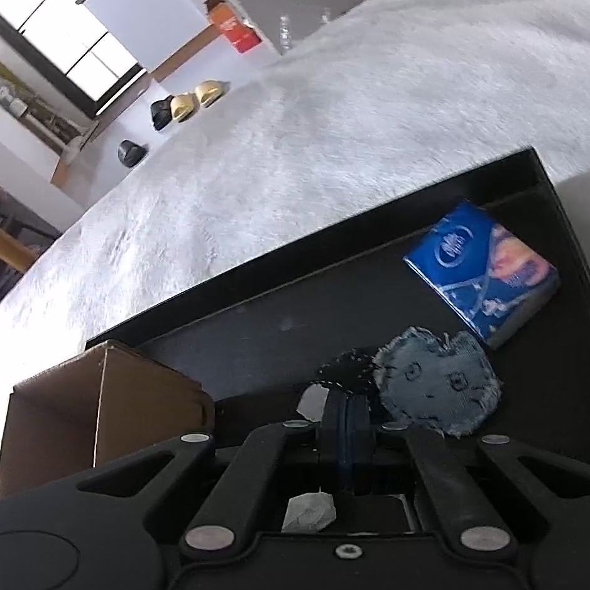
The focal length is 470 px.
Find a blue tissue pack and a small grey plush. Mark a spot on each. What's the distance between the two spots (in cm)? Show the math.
Blue tissue pack: pixel (477, 265), depth: about 21.9 cm
Small grey plush: pixel (438, 384), depth: about 20.2 cm
Difference across the image: about 5.8 cm
Depth difference = 21.9 - 20.2 = 1.7 cm
Straight-line distance = sqrt(difference across the image^2 + depth difference^2) = sqrt(5.8^2 + 1.7^2) = 6.0 cm
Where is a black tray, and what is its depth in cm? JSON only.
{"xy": [254, 333], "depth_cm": 30.6}
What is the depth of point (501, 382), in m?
0.203
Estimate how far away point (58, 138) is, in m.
2.533
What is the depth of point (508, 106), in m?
0.297
